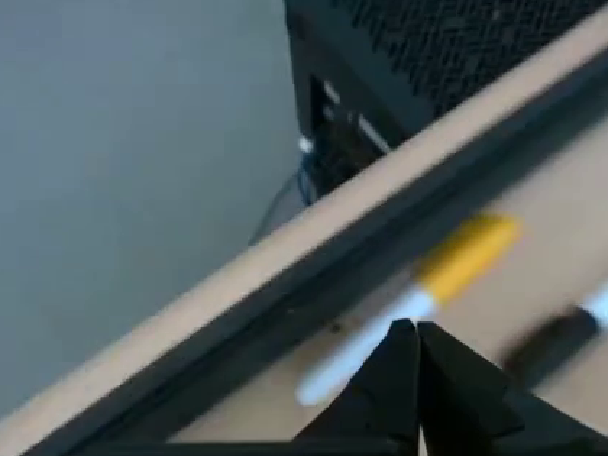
- vertical offset of the black cap located at (559, 343) from the tool axis in the gripper's own frame?
- Down 2.5 centimeters
- Which way should I jog the tool to line it up with the black cap located at (559, 343), left or right?
- Right
- Tell me how far into the scene the black cap located at (559, 343) sits, measured from the camera.
- About 15.5 centimeters
